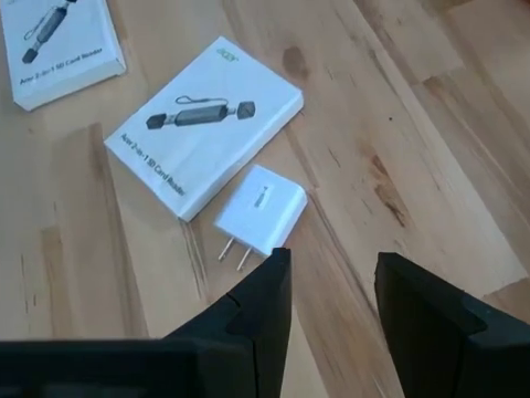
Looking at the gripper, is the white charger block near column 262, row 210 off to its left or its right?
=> The answer is left.
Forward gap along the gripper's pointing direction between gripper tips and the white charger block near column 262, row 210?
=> The white charger block near column 262, row 210 is 9.6 cm ahead.
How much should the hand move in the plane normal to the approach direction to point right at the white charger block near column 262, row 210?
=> It's 3.5 cm left and 2.2 cm down.
